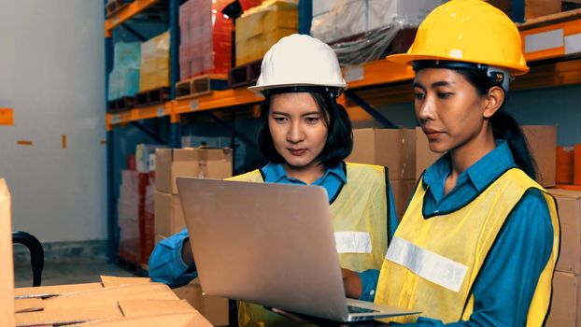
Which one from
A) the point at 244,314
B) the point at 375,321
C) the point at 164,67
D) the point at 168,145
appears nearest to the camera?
the point at 375,321

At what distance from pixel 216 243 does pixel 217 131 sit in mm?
6147

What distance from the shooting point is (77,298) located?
158 cm

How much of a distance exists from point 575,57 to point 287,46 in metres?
1.44

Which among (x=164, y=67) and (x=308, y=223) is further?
(x=164, y=67)

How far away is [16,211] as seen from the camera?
298 inches

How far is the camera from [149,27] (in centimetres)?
820

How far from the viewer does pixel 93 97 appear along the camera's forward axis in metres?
7.99

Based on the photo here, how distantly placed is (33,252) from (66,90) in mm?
6079

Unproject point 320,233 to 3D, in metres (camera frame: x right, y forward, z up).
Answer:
(0.06, 1.21, -0.13)

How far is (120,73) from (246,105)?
2.32 metres

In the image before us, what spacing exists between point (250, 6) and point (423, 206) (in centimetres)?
352

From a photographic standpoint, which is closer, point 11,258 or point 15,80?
point 11,258

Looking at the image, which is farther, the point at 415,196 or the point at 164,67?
the point at 164,67

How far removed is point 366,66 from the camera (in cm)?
331

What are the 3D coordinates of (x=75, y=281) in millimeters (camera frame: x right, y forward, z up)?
(-2252, 6547, -1236)

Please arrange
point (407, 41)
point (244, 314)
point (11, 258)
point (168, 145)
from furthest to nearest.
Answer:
point (168, 145) → point (407, 41) → point (244, 314) → point (11, 258)

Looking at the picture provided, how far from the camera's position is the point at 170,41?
6000 mm

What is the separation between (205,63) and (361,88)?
1.67 metres

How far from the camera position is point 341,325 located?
1.27 m

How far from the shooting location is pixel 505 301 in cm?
131

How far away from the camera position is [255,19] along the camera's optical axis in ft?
14.2

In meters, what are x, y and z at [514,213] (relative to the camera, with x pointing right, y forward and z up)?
(0.48, 1.35, -0.11)
